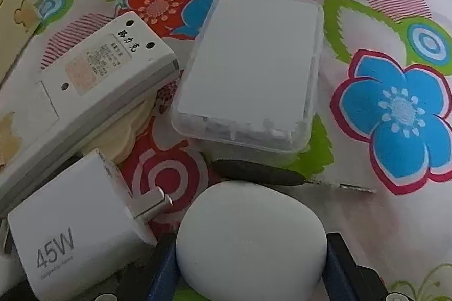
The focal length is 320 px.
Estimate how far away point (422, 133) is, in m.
0.151
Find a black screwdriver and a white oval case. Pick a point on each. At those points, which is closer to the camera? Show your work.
Black screwdriver: pixel (278, 173), depth ~ 13.2 cm
White oval case: pixel (251, 253), depth ~ 10.4 cm
Depths: 10.4 < 13.2
Closer: white oval case
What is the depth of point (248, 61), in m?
0.130
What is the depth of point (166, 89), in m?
0.160
